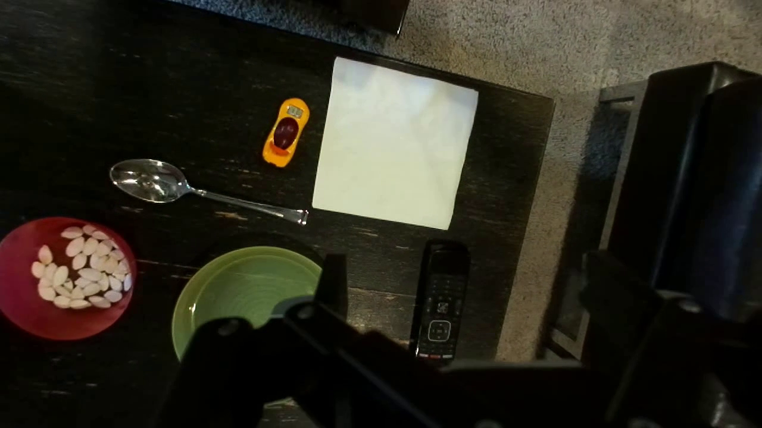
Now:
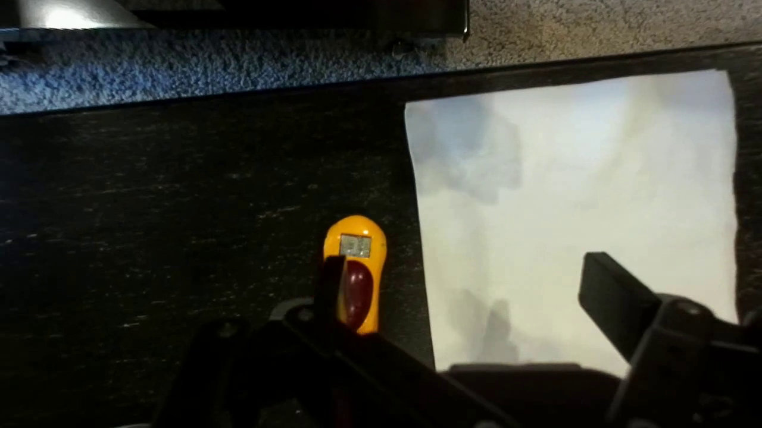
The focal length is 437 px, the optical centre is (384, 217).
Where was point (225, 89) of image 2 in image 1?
[219, 12]
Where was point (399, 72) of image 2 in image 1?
[349, 44]
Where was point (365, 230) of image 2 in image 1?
[301, 107]
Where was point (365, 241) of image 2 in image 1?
[300, 111]
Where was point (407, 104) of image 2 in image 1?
[337, 57]
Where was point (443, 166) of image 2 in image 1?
[345, 91]
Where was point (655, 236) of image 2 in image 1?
[429, 154]
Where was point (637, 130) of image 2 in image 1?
[434, 104]
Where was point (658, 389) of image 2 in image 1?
on the gripper
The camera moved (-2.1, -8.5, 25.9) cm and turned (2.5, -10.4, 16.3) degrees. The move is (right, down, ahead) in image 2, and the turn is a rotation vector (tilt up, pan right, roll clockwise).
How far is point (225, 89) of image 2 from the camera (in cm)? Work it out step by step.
In image 1: (219, 12)
Lens distortion: small
Without the rotation = (219, 12) rotated by (-2.5, 10.4, -16.3) degrees = (262, 85)
Parallax in x = 262 - 225 = 37 px
Pixels from centre = 262 - 384 = -122 px
Depth = (focal length * move right - pixels from centre * move ahead) / parallax = (437 * (-2.1) - (-122) * 25.9) / 37 = (-917.7 - (-3159.8)) / 37 = 2242.1 / 37 = 60.6 cm
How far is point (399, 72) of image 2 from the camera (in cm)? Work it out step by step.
In image 1: (349, 44)
Lens distortion: small
Without the rotation = (349, 44) rotated by (-2.5, 10.4, -16.3) degrees = (384, 72)
Parallax in x = 384 - 399 = -15 px
Pixels from centre = 384 - 384 = 0 px
Depth = (focal length * move right - pixels from centre * move ahead) / parallax = (437 * (-2.1) - 0 * 25.9) / (-15) = (-917.7 - 0) / (-15) = -917.7 / (-15) = 61.2 cm
